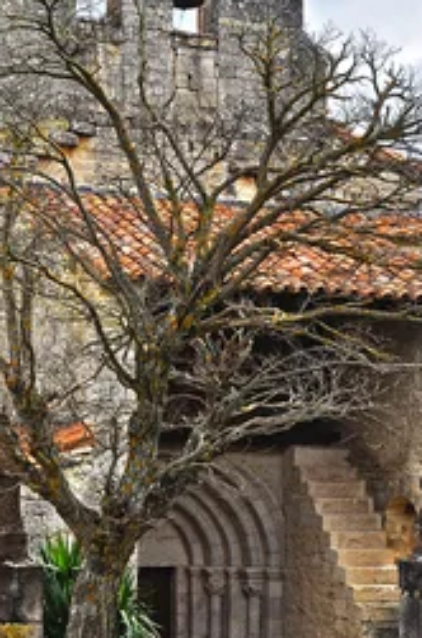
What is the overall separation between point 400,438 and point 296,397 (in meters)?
5.53

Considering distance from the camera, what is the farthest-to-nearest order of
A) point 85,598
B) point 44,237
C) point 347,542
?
point 347,542 > point 44,237 > point 85,598

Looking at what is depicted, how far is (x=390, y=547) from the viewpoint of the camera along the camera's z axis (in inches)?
592

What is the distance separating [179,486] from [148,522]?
1.18 feet

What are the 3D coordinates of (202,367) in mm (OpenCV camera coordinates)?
(-65, 334, 9585)

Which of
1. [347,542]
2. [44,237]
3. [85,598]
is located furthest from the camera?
[347,542]

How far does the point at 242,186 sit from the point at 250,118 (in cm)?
79

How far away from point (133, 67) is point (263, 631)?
21.6ft

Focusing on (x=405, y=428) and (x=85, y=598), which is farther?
(x=405, y=428)

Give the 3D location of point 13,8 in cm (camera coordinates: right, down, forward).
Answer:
(-217, -343, 1494)

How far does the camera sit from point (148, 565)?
16.2m

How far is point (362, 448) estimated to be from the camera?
1585cm

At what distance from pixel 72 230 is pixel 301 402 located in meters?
2.12

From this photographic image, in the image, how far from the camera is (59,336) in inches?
532

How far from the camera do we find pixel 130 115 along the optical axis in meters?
15.4

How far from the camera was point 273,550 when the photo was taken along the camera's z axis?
52.0 feet

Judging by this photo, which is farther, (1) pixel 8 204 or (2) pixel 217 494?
(2) pixel 217 494

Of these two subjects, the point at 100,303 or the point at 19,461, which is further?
the point at 100,303

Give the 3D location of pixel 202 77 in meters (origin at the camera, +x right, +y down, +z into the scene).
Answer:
(-0.10, -2.83, 16.03)

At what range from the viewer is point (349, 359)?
1091cm

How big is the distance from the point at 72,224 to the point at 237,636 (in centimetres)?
651

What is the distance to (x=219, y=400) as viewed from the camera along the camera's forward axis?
9.15 metres

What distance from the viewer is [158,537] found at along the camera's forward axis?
16.2 meters
